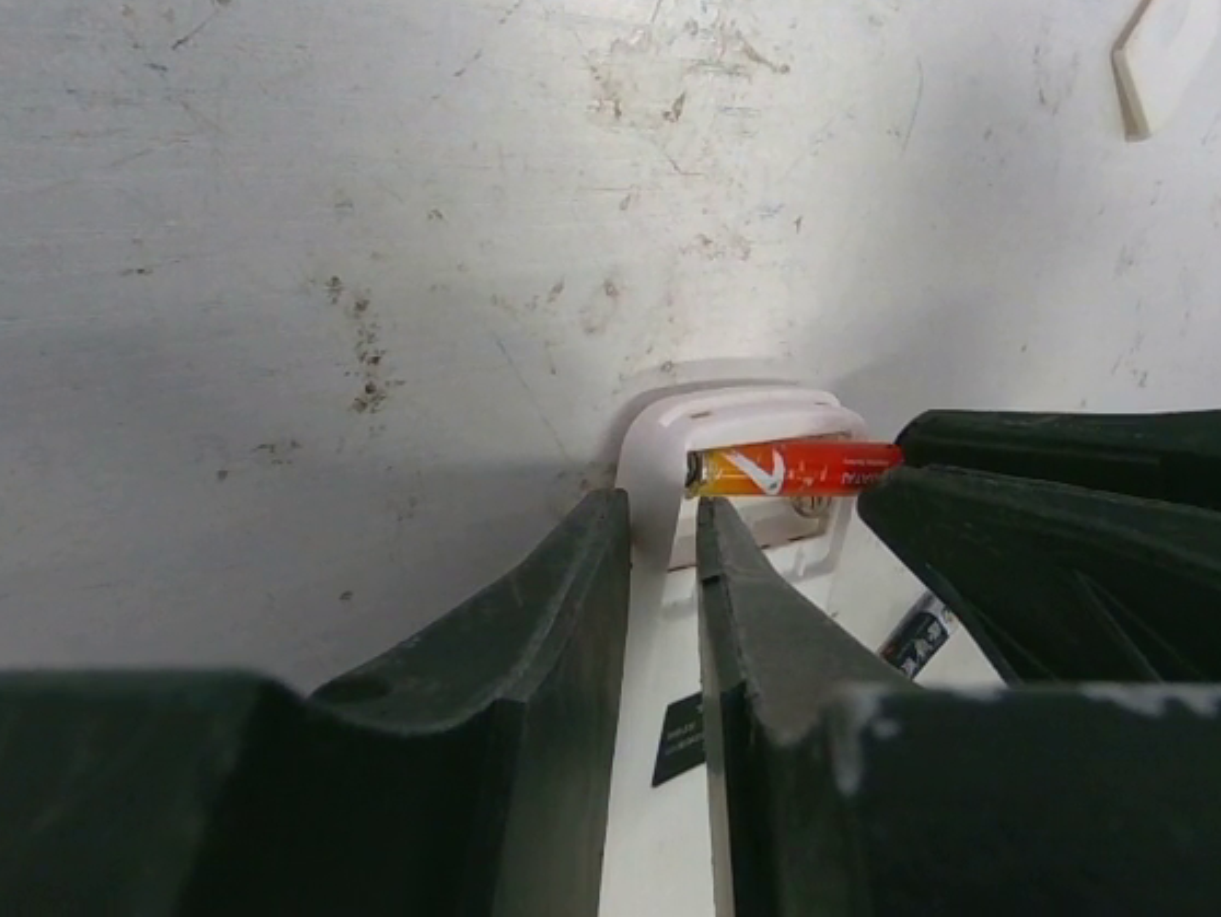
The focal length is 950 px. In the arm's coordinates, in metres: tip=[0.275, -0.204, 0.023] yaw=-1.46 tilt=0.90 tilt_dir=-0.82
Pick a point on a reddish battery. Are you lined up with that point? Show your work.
Reddish battery: pixel (793, 467)
Going straight down, the gripper lands at: (598, 478)
Error right in the picture ≈ 0.027 m
Error up in the picture ≈ 0.000 m
Picture right, in the arm's axes = (cos(yaw), sin(yaw)) = (cos(-1.46), sin(-1.46)) = (0.111, -0.994)
Picture up, in the arm's axes = (-sin(yaw), cos(yaw)) = (0.994, 0.111)
Move = error right × picture right + error up × picture up = 0.027 × (0.111, -0.994) + 0.000 × (0.994, 0.111) = (0.003, -0.027) m
Goal = tip + move = (0.275, -0.204) + (0.003, -0.027) = (0.278, -0.231) m
Distance to move = √(0.003² + (-0.027)²) = 0.027 m
Lined up (within 0.02 m)? 0.027 ≥ 0.02, so no
